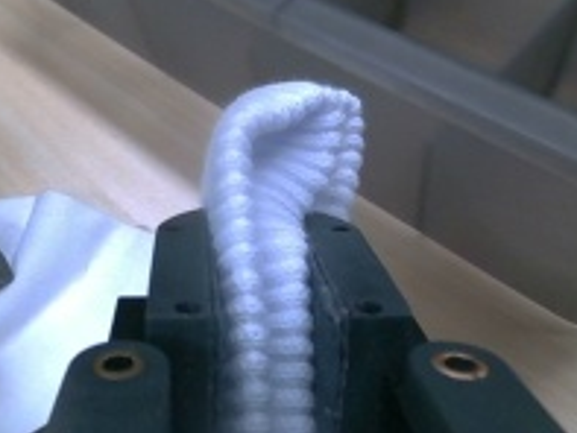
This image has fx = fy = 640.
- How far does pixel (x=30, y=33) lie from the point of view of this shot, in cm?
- 27.0 cm
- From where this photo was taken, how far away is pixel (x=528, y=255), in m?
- 0.167 m
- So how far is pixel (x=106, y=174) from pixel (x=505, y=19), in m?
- 0.142 m
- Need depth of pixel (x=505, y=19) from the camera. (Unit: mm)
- 213 mm
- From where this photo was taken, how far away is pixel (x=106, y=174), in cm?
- 22.5 cm
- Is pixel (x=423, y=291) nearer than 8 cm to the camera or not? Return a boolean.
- false
